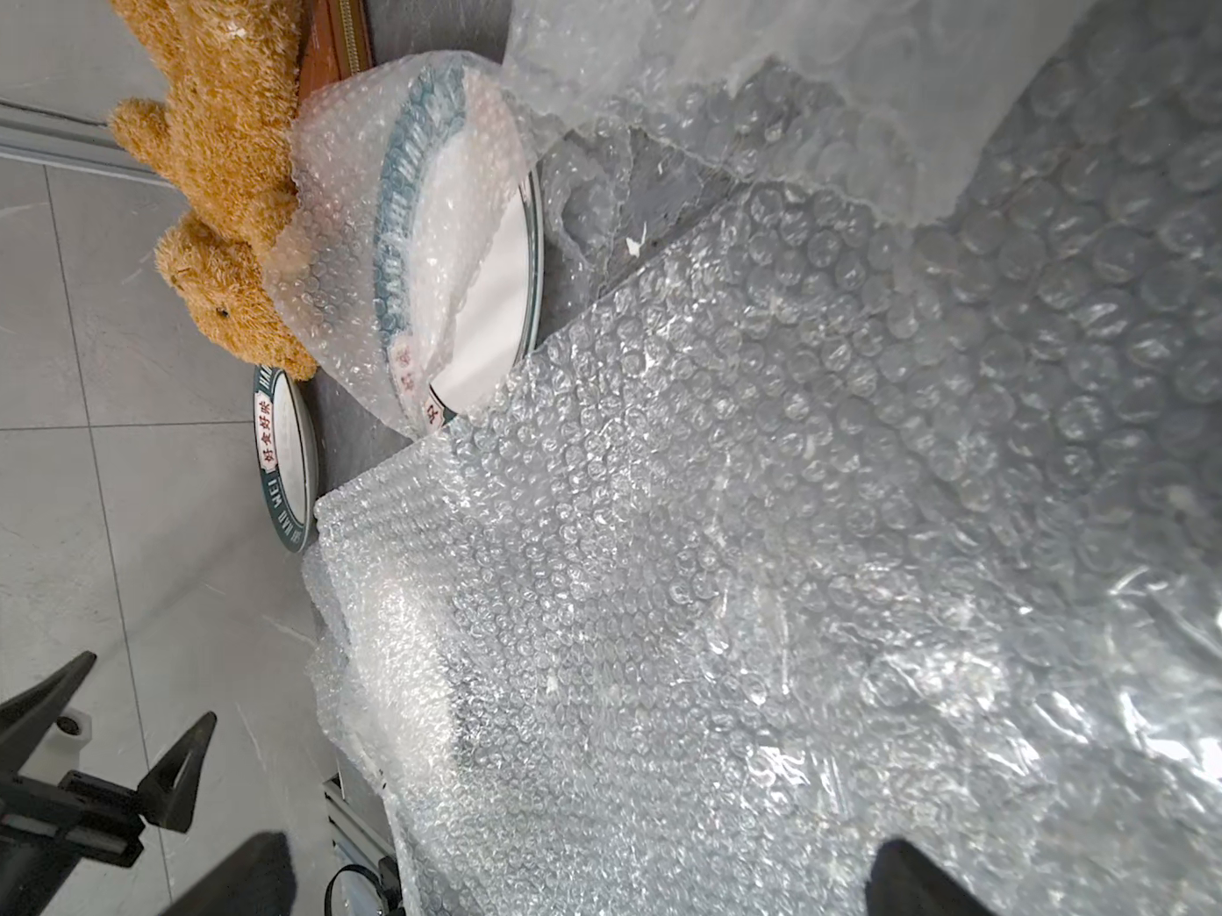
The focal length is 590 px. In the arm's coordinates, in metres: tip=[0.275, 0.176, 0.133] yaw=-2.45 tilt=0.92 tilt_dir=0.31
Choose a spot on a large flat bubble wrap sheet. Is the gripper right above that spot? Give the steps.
Large flat bubble wrap sheet: at (780, 548)
Going straight down, the gripper lands at: (916, 673)
Offset right in the picture ≈ -0.045 m
Offset up in the picture ≈ 0.027 m
Picture right, in the arm's axes = (cos(yaw), sin(yaw)) = (cos(-2.45), sin(-2.45)) = (-0.770, -0.638)
Picture up, in the arm's axes = (-sin(yaw), cos(yaw)) = (0.638, -0.770)
Move = offset right × picture right + offset up × picture up = -0.045 × (-0.770, -0.638) + 0.027 × (0.638, -0.770) = (0.052, 0.008) m
Target = tip + move = (0.275, 0.176) + (0.052, 0.008) = (0.327, 0.184) m
Length of the move = √(0.052² + 0.008²) = 0.053 m
Lined up (within 0.02 m)? 0.053 ≥ 0.02, so no
